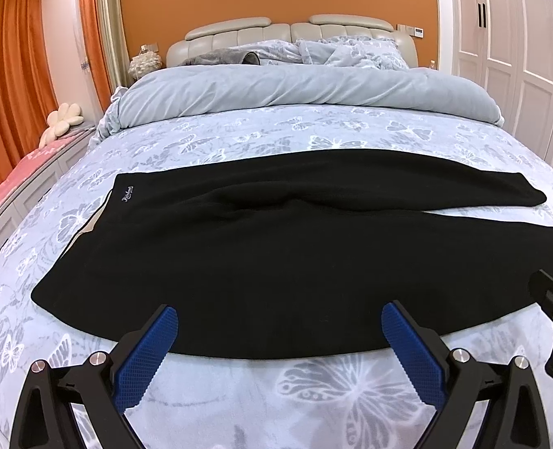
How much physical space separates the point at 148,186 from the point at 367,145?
0.460 m

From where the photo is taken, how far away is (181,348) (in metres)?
0.201

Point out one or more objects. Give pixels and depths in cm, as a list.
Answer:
- black pants (279,251): 27.4 cm
- bed (320,137): 55.8 cm

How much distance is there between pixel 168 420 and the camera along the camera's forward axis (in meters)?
0.149

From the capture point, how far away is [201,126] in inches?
29.27

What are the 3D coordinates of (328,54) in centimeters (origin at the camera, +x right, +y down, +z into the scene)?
(26.8, -88.2, 106.2)

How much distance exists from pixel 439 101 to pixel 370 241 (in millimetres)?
820

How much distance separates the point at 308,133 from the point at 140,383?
60.1 centimetres

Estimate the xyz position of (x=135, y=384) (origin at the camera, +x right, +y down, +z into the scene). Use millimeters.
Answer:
(-50, 56, 65)

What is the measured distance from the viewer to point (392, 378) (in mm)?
167

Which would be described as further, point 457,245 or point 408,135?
point 408,135

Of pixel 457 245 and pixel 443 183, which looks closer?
pixel 457 245

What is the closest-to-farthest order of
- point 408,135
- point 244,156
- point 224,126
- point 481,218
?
point 481,218 → point 244,156 → point 408,135 → point 224,126

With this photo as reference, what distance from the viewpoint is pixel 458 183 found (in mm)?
355

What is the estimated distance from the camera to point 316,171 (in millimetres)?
397

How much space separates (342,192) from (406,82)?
0.742 m

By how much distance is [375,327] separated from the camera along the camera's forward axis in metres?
0.200

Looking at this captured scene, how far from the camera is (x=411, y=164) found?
391mm
